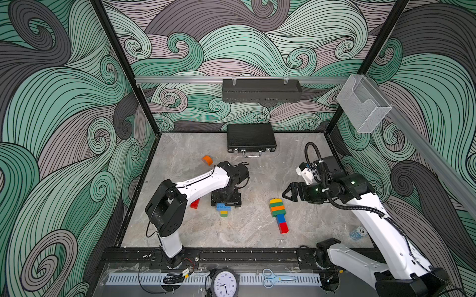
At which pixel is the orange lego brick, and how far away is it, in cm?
(273, 209), 87.3 cm
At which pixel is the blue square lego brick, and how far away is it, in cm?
(281, 219), 84.2 cm
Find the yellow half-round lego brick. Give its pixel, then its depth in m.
(274, 200), 0.888 m
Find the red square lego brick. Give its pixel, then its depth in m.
(283, 228), 0.813 m
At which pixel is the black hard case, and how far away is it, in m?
(251, 139), 1.227 m
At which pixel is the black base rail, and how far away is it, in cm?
(282, 258), 76.4 cm
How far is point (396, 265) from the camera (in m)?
0.393
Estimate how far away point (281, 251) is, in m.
0.782
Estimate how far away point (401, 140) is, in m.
0.736
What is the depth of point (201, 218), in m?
0.866
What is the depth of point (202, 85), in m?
1.028
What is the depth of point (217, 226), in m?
0.842
